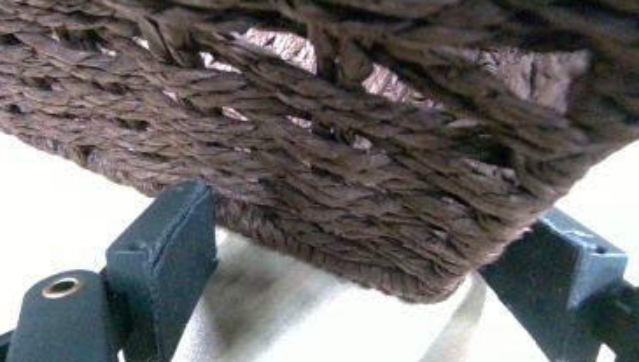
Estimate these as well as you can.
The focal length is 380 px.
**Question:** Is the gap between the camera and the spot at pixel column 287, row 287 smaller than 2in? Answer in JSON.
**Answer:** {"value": false}

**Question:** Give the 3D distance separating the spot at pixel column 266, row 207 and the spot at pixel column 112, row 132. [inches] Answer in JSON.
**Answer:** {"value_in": 1.5}

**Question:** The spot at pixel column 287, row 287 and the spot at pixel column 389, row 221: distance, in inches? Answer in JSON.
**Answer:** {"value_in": 1.9}

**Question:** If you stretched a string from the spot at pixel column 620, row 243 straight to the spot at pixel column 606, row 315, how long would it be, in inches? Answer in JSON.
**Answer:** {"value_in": 2.4}

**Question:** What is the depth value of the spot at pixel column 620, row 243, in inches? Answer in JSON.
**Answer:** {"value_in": 4.2}

